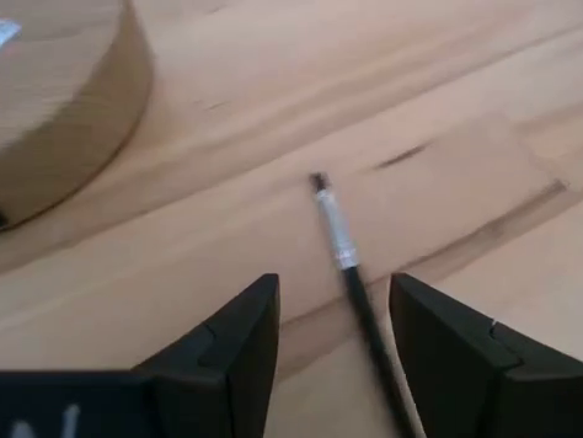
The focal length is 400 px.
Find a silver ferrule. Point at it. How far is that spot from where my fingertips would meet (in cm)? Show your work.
Where the fingertips would meet: pixel (337, 294), depth ≈ 11.0 cm
Silver ferrule: pixel (345, 251), depth ≈ 13.7 cm
Ahead = object depth - fingertip depth = 13.7 - 11.0 = 2.7 cm
Right of the fingertips ≈ 0.5 cm
Down from the fingertips ≈ -1.0 cm
Total distance = √(ahead² + right² + down²) = √(2.7² + 0.5² + (-1.0)²) = 2.9 cm
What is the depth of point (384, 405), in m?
0.117
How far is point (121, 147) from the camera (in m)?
0.150
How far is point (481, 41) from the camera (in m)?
0.185
